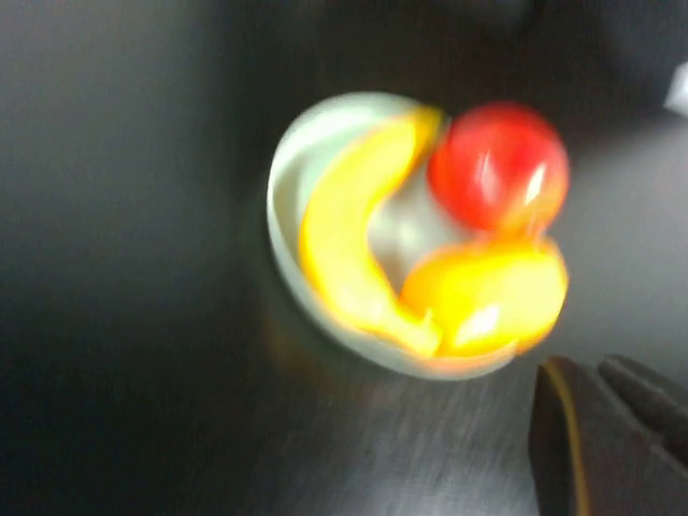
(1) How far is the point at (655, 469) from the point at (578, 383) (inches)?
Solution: ~1.1 inches
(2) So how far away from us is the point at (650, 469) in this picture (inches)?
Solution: ~2.7 inches
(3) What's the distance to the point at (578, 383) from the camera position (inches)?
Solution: ~3.8 inches
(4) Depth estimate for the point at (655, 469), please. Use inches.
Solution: ~2.7 inches
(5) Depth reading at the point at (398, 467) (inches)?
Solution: ~12.7 inches
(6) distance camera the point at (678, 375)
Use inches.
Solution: ~15.8 inches
